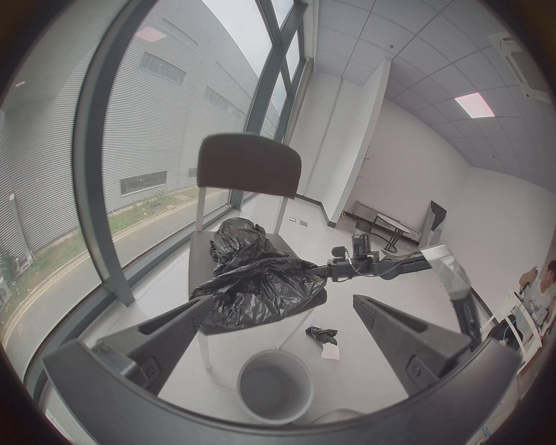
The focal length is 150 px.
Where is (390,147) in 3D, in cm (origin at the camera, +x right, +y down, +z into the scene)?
(233.7, -159.3, 245.4)

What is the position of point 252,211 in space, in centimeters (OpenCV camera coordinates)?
(-32.9, -16.2, 192.8)

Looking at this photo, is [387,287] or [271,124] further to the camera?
[271,124]

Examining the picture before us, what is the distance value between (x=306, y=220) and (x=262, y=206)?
69.2cm

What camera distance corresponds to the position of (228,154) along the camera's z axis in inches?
17.45

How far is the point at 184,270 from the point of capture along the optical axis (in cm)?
81.0

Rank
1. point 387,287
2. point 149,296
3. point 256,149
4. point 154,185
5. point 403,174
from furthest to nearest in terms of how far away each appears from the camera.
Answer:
point 403,174, point 387,287, point 154,185, point 149,296, point 256,149

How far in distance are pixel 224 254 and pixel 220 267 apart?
39 millimetres

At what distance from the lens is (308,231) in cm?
189.7

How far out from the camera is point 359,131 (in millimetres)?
2001

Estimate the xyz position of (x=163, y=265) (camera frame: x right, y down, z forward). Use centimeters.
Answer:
(-70.3, 25.8, 77.0)

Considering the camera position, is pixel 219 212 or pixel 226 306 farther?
pixel 219 212

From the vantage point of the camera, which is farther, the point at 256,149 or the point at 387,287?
the point at 387,287

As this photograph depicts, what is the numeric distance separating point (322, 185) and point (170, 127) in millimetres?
3027

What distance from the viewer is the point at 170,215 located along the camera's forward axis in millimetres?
871

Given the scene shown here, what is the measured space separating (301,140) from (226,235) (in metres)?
3.134

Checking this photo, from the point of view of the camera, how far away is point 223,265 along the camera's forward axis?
0.346 m

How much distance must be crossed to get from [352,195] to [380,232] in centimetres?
104.5

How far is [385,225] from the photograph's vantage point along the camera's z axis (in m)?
3.073

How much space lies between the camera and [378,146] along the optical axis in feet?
8.250

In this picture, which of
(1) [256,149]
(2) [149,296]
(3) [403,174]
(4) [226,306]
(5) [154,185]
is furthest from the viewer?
(3) [403,174]

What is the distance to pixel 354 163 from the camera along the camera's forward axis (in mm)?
1957

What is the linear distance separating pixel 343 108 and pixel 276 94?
5.301 ft
